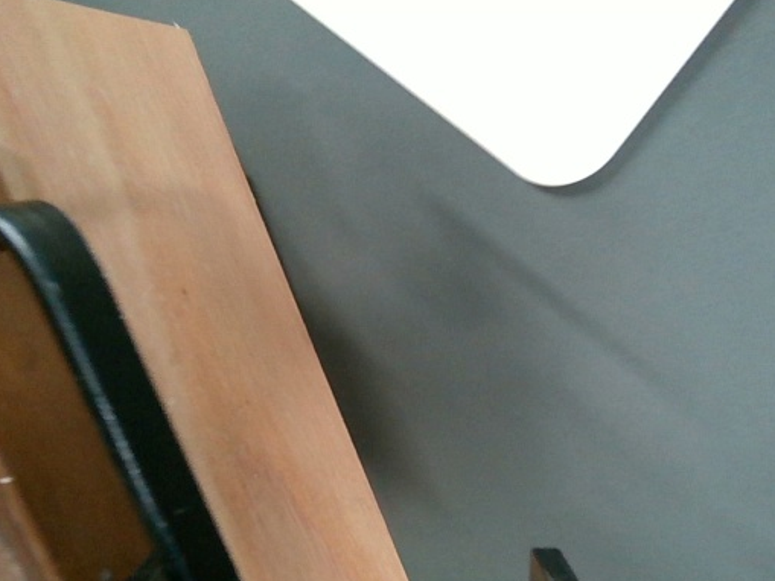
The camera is 33 centimetres above the tabletop.
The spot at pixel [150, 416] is 26 centimetres above the tabletop.
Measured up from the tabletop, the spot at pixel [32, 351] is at 26 centimetres.
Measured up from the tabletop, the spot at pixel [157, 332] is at 22 centimetres.
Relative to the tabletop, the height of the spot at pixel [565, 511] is 0 centimetres.
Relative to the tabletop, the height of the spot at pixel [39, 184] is 23 centimetres.
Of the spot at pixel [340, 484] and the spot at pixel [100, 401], the spot at pixel [340, 484] is lower.
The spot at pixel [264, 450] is 20 centimetres above the tabletop.
